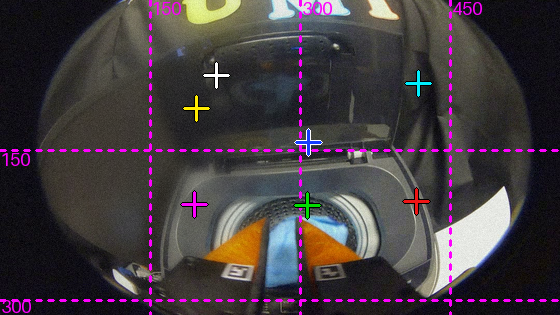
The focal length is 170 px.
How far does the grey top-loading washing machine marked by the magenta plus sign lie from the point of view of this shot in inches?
9.1 inches from the camera.
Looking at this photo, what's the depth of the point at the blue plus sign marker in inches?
Roughly 9.9 inches.
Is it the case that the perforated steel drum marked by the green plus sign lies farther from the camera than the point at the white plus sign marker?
Yes.
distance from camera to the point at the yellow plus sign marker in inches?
It's 8.5 inches away.
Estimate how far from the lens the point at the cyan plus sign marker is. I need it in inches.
About 22.1 inches.
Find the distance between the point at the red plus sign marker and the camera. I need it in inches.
6.5 inches.
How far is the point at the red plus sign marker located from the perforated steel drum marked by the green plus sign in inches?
6.5 inches
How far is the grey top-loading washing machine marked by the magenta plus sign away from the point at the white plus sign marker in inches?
They're about 8.5 inches apart.
